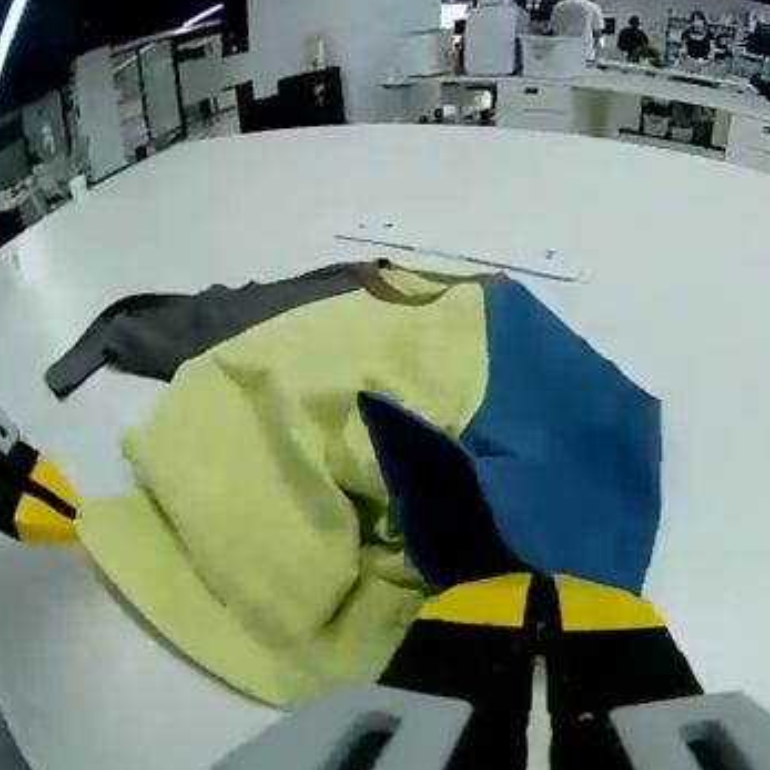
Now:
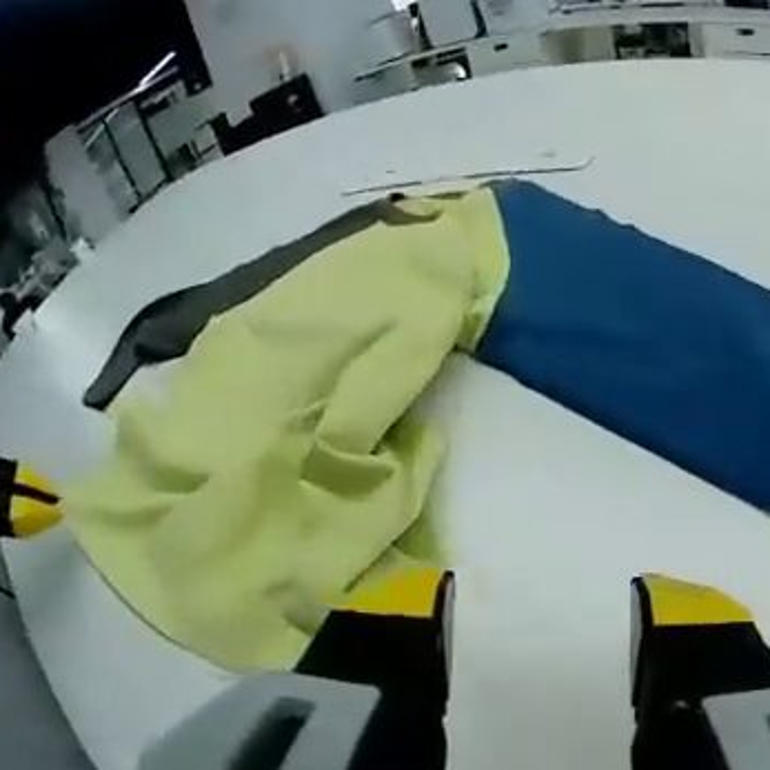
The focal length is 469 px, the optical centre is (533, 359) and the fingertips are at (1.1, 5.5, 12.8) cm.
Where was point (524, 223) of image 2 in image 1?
[508, 337]
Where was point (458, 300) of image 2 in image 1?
[432, 407]
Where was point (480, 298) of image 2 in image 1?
[454, 410]
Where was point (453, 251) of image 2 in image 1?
[433, 350]
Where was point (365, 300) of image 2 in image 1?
[341, 380]
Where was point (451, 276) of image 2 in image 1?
[427, 378]
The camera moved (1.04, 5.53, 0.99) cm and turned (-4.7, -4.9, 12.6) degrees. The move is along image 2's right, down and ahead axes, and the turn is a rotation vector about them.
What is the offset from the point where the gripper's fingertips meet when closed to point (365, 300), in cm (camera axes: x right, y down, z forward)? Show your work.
Match in image 1: (341, 380)
Lens distortion: too large to triangulate
Depth by eye ~ 30.1 cm
Right of the camera ~ -11.4 cm
Down from the camera ~ -4.0 cm
Offset = (right, down, depth) - fingertips = (-11.4, -4.0, 30.1) - (1.1, 5.5, 12.8) = (-12.5, -9.5, 17.3) cm
Between the fingers? no
